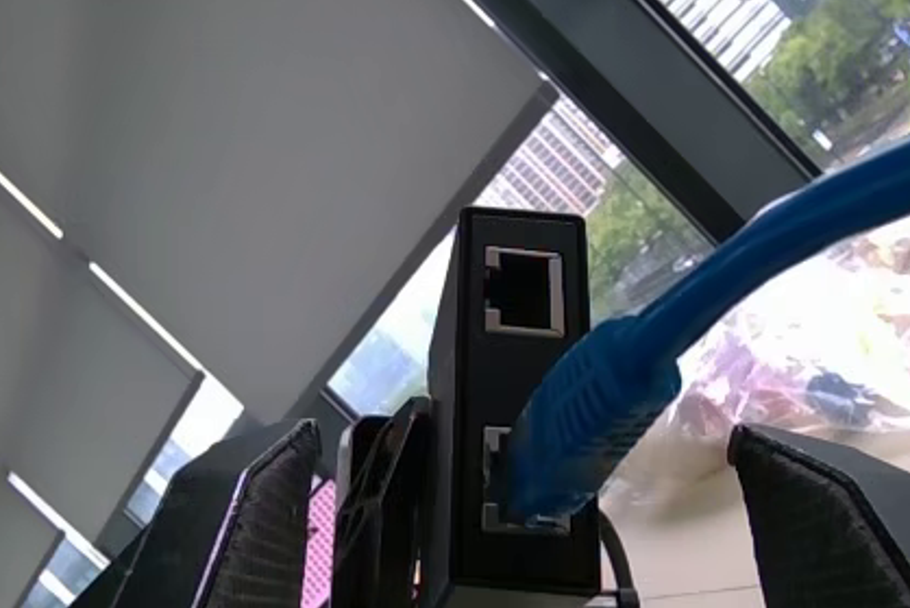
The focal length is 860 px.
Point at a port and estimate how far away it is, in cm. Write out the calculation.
Position in the image: (523, 282)
Endpoints: (484, 292), (562, 292)
Span in pixels = 562 - 484 = 78 px
Physical span ≈ 1.2 cm
Depth = focal length * physical span / span in pixels = 860 * 1.2 / 78 = 13.2 cm
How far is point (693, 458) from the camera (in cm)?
59.4
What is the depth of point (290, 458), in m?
0.088
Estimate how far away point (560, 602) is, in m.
0.115
